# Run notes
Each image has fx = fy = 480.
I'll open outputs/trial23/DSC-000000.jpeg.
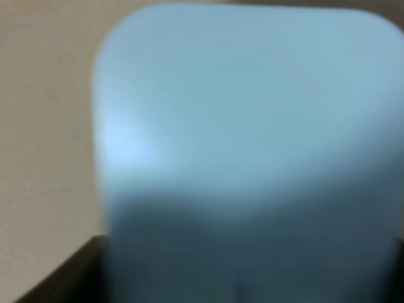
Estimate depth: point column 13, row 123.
~5.4 inches
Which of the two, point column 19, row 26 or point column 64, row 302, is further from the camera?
point column 19, row 26
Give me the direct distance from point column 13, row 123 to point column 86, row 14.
~1.4 inches
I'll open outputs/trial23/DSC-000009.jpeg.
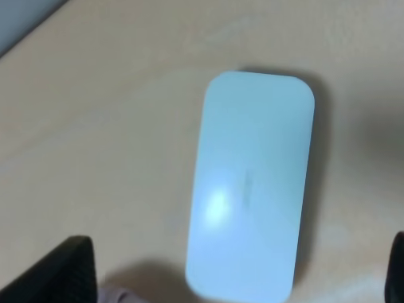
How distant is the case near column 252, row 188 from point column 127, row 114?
~3.6 inches
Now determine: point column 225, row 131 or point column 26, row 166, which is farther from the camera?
point column 26, row 166
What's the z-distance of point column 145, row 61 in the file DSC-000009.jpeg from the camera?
~11.6 inches
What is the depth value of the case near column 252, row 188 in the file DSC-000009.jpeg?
~10.2 inches
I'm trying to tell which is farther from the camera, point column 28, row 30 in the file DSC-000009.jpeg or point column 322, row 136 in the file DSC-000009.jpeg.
point column 28, row 30 in the file DSC-000009.jpeg
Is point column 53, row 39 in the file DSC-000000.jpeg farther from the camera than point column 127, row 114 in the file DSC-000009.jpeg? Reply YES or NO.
NO
